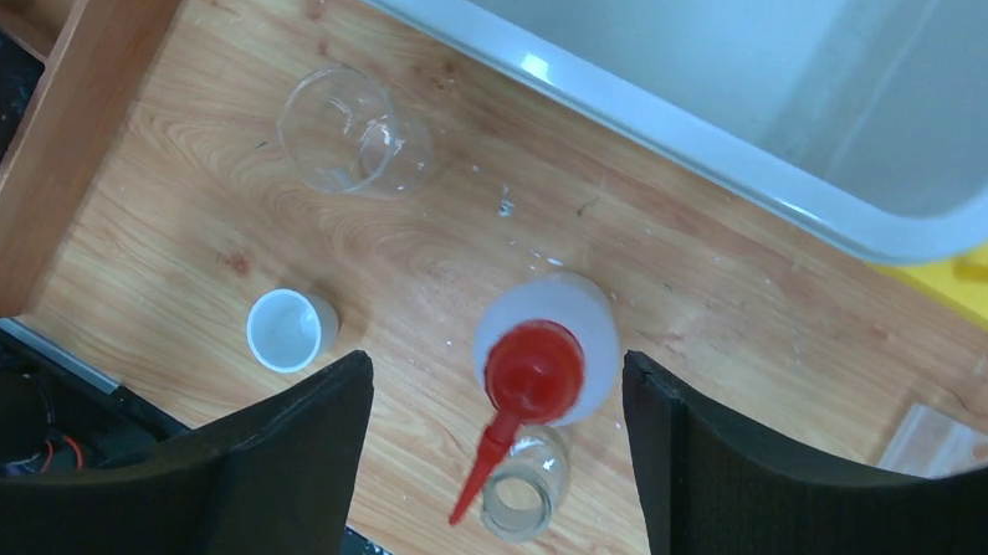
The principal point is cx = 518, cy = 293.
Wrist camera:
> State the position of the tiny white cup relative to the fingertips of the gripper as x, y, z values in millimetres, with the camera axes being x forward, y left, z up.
161, 124, 3
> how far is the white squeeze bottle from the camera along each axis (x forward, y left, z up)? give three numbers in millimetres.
167, -9, -17
